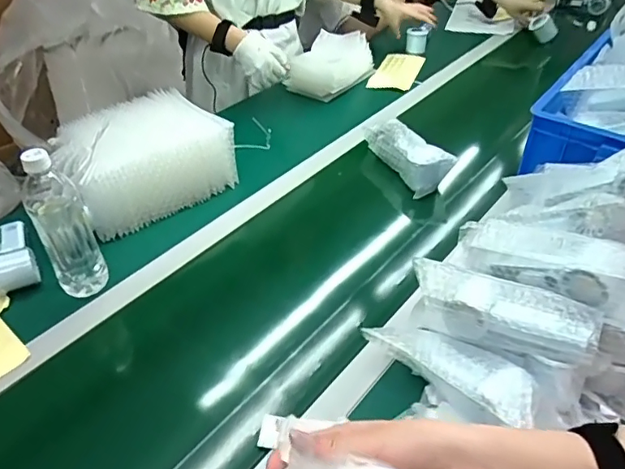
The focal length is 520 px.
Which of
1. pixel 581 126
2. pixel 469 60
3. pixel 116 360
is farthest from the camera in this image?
pixel 469 60

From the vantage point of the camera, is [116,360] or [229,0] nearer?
[116,360]

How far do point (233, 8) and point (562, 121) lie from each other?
699 millimetres

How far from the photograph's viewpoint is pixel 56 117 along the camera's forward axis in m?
1.785

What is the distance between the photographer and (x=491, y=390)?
0.524 meters

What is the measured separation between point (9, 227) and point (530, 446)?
81.0 centimetres

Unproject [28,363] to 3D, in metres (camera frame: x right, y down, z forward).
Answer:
(-0.362, 0.165, 0.667)

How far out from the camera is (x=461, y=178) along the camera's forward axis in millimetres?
1573

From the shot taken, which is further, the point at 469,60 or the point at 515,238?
the point at 469,60

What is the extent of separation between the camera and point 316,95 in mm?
1201

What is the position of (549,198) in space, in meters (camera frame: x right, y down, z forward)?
(0.316, -0.048, 0.696)

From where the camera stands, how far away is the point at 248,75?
43.67 inches

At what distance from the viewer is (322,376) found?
65.7 cm

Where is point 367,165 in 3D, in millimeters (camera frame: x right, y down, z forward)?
(110, -138, 1050)

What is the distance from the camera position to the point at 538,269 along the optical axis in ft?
1.956

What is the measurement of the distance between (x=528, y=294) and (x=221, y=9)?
88.4 centimetres

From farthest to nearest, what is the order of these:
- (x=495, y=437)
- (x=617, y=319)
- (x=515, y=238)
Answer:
(x=515, y=238) > (x=617, y=319) > (x=495, y=437)

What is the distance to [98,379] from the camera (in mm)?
988

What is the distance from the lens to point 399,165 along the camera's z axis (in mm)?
960

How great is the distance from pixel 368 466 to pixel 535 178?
0.514m

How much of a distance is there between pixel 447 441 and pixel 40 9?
5.301ft

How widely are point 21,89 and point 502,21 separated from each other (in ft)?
4.840
